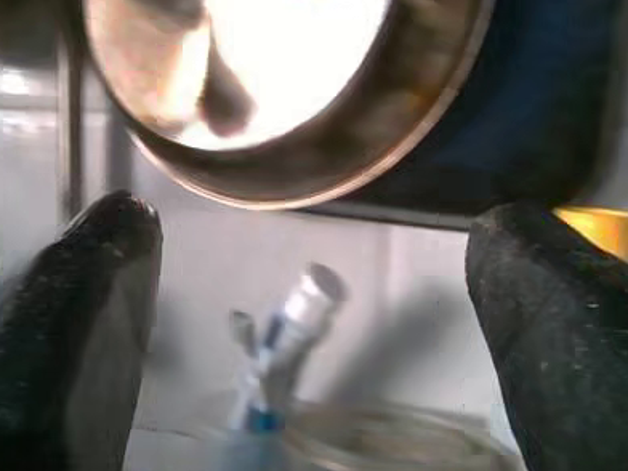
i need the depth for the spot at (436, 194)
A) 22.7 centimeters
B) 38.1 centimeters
B
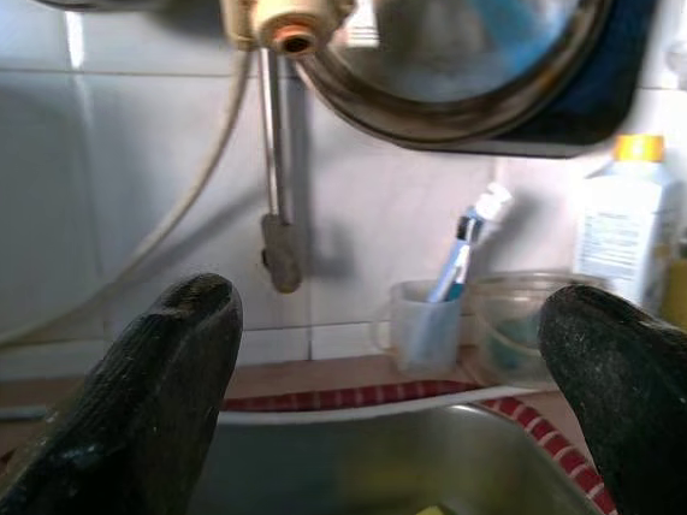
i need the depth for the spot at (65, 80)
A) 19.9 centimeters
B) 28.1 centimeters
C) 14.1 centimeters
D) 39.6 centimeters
D
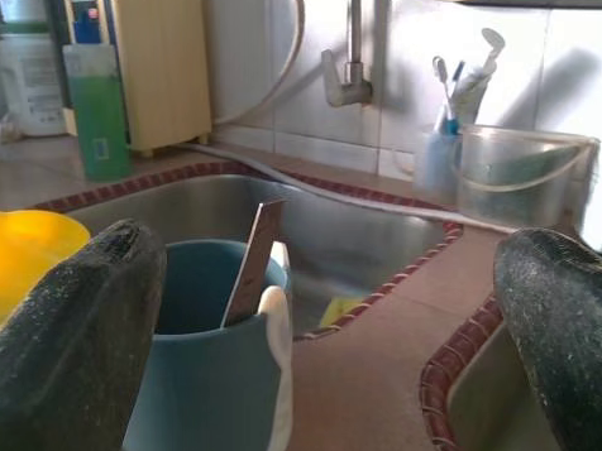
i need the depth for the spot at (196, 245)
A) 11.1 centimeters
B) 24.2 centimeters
B
